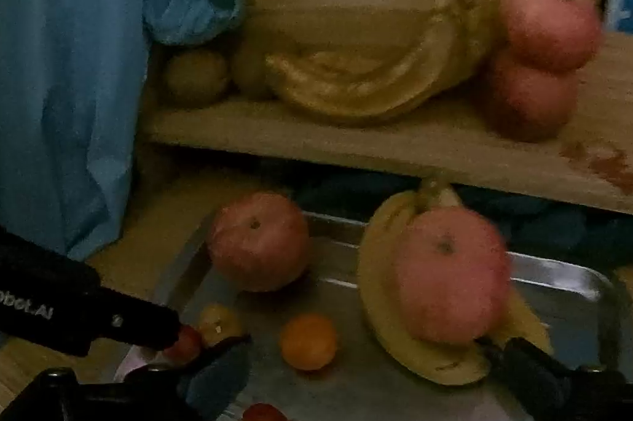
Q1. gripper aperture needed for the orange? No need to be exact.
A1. About 35 mm.

